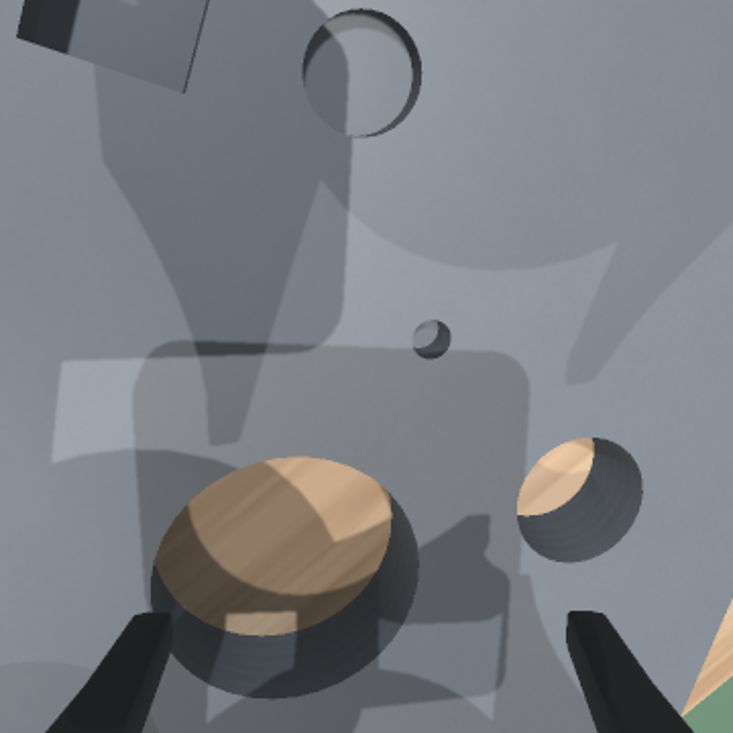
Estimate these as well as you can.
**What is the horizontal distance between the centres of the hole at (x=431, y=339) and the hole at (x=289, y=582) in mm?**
46 millimetres

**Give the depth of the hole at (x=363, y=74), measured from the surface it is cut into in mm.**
5 millimetres

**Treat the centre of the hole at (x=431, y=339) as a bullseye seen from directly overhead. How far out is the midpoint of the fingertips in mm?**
32 millimetres

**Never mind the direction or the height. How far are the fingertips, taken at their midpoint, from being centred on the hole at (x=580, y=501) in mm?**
45 millimetres

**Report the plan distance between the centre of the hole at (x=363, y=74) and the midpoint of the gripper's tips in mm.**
65 millimetres

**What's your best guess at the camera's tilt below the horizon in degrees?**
69°

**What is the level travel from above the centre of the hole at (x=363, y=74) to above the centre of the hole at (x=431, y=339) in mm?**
40 millimetres

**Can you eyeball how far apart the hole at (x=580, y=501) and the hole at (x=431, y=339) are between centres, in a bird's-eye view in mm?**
41 millimetres

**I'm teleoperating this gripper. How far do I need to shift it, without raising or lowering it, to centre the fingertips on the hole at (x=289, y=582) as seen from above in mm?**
14 millimetres

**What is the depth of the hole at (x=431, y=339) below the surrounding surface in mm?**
7 millimetres

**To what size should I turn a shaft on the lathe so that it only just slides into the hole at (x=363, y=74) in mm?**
17 millimetres

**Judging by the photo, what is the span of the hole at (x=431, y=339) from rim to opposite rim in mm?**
6 millimetres

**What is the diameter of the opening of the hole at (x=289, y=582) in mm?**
44 millimetres

